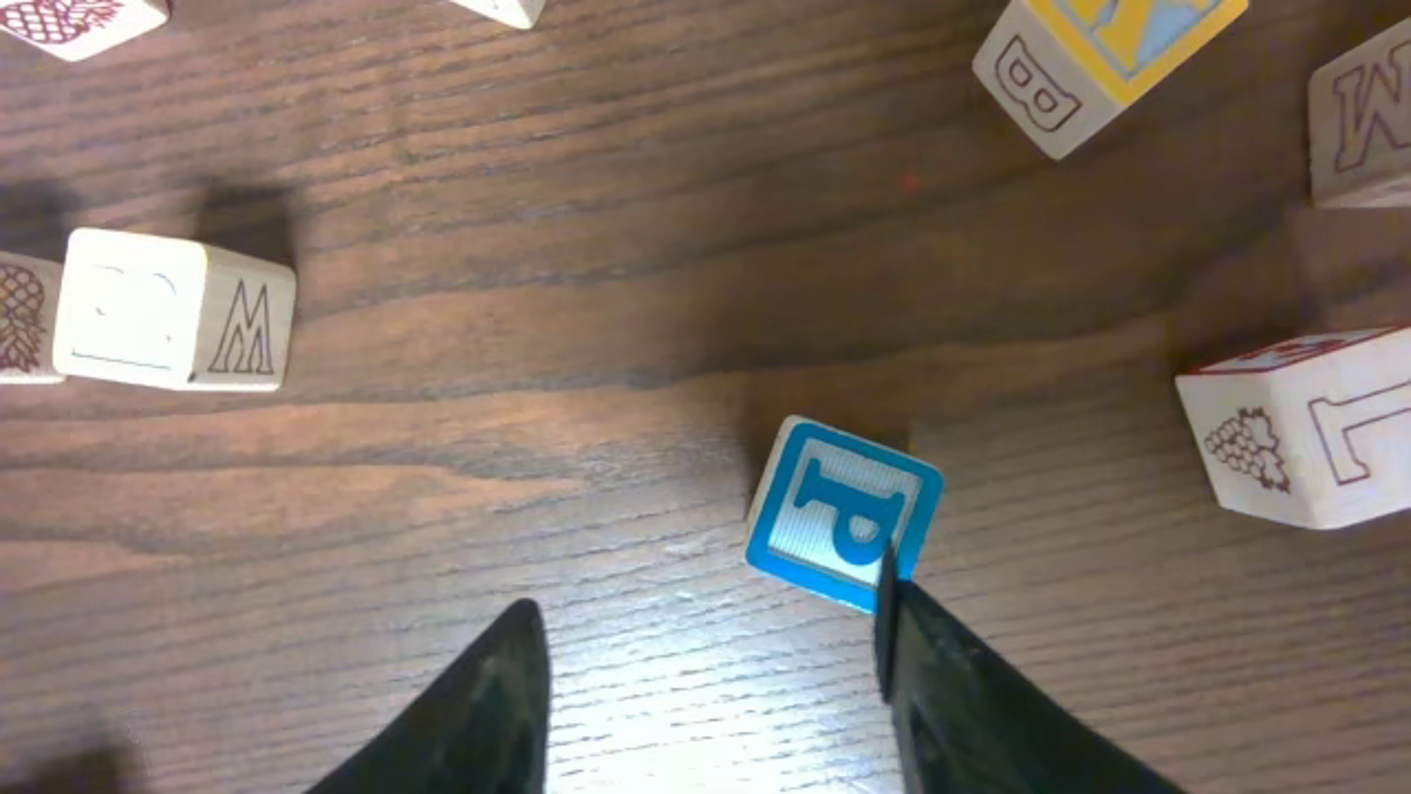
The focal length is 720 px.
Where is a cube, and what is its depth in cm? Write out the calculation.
Pixel: (31, 276)
Opposite edges: (31, 259), (31, 382)
Size in pixels = 382 - 259 = 123 px
Physical size ≈ 2.9 cm
Distance from the camera = focal length · physical size / size in pixels = 720 · 2.9 / 123 = 17.0 cm
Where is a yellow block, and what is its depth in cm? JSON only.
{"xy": [1129, 36], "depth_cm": 12.9}
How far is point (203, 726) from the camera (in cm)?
17.2
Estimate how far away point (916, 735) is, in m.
0.083
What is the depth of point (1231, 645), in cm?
15.5
